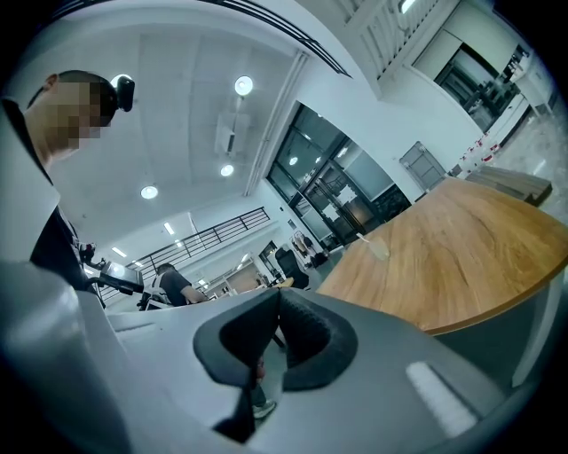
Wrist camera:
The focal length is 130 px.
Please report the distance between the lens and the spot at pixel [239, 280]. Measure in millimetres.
~5185 mm
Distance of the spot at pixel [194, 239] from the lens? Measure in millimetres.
~3940 mm
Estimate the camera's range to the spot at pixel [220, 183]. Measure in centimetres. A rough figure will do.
~496 cm
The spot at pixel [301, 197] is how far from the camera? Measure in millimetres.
~4482 mm
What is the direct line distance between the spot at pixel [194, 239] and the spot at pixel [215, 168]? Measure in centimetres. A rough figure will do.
~260 cm
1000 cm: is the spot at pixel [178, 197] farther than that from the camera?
No
